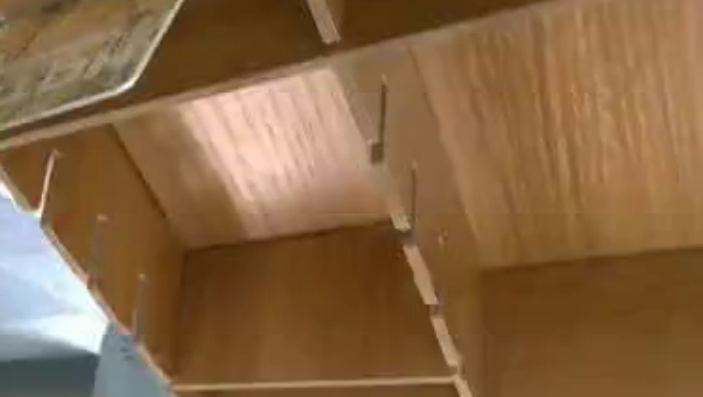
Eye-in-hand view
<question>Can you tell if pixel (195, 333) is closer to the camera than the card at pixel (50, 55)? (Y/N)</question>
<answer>N</answer>
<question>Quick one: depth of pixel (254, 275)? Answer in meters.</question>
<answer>Approximately 0.279 m</answer>
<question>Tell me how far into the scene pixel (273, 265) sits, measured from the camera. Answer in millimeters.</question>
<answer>Approximately 279 mm</answer>
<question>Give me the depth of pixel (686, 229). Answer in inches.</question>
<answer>Approximately 10.0 in</answer>
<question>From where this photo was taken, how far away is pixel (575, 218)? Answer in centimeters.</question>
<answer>Approximately 25.8 cm</answer>
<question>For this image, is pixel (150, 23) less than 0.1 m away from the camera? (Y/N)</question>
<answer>N</answer>
